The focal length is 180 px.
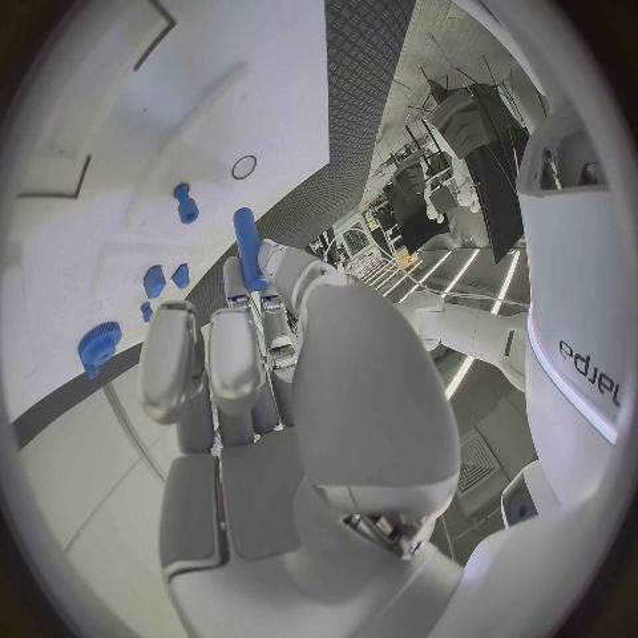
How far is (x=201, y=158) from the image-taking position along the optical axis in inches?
3.29

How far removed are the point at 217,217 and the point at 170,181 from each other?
0.072 m

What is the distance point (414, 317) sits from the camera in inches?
15.69

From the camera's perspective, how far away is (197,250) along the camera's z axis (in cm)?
17.1

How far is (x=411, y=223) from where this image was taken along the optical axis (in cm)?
267.1

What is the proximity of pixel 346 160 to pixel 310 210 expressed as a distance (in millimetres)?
123

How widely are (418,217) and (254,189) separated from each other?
3.374m

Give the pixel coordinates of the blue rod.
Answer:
(249,246)

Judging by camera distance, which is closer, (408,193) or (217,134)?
(217,134)

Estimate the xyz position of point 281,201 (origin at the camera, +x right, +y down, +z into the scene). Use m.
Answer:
(-0.045, -0.132, 0.229)

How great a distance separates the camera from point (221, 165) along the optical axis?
101 mm

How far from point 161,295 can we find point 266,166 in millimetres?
178

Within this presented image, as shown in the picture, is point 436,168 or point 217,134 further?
point 436,168

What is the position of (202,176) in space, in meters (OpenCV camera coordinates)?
(-0.078, -0.081, 0.097)

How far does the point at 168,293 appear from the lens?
18.6 centimetres

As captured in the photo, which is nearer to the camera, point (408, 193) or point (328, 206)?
point (328, 206)

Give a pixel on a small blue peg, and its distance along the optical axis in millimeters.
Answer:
(184, 201), 91 millimeters

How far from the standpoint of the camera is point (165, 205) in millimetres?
91

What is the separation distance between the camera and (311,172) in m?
0.196
